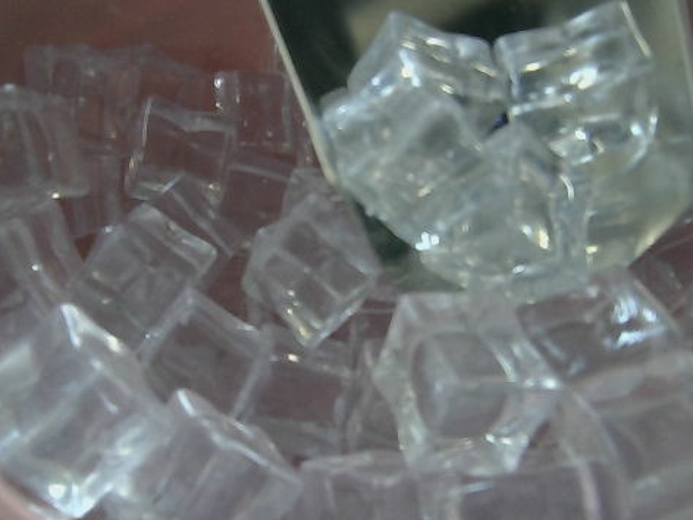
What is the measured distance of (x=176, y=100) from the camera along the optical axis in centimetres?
20.1

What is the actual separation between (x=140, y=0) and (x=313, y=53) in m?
0.073

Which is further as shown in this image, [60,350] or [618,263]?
[618,263]

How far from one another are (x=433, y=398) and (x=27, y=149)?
0.114 m

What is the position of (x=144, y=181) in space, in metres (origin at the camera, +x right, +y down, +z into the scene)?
(-0.056, -0.022, 0.186)

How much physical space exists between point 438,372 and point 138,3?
5.67 inches

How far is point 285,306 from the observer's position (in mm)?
162

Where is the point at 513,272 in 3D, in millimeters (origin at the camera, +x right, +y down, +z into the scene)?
(37, 3, 152)

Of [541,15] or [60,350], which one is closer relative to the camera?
[60,350]

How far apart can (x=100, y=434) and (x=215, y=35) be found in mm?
143

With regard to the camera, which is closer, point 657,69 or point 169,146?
point 657,69

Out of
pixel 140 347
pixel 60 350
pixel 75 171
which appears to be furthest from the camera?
pixel 75 171

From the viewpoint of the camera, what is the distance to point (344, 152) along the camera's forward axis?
15.4 centimetres

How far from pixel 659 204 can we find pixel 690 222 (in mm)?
22

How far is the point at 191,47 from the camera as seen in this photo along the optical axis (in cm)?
21.4

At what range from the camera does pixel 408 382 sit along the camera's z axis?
0.438ft

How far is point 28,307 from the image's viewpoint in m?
0.139

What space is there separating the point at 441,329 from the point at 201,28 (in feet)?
0.433

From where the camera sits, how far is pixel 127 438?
4.51 inches

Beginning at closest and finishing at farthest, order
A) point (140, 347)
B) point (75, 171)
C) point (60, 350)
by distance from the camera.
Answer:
point (60, 350) → point (140, 347) → point (75, 171)

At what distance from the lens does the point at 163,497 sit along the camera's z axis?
109 millimetres

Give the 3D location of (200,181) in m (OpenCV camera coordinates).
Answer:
(-0.041, -0.022, 0.191)

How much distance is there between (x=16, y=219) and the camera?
14.9 cm
